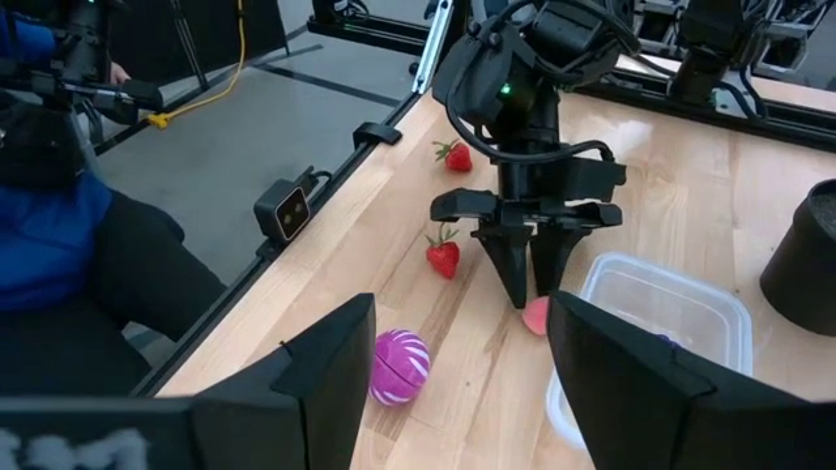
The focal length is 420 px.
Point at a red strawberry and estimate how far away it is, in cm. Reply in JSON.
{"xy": [442, 250], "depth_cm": 39.5}
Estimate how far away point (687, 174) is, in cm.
51.6
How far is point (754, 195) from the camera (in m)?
0.493
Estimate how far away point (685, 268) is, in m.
0.419
